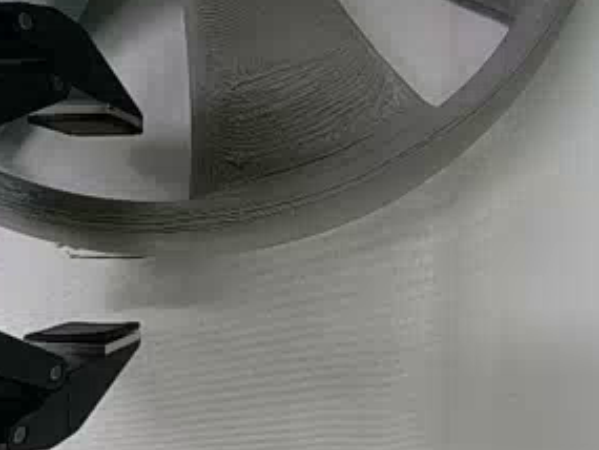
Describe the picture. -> A gripper's two black jaws are open at the left, near part of a gray spoked wheel-like object against a pale background.
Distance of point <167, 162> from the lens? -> ~18.8 cm
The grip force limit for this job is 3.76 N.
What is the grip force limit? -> The grip force limit is 3.76 N.
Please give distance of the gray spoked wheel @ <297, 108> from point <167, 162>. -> ~5.7 cm
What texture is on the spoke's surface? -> Fine, wavy lines
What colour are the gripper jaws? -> The gripper jaws are black.
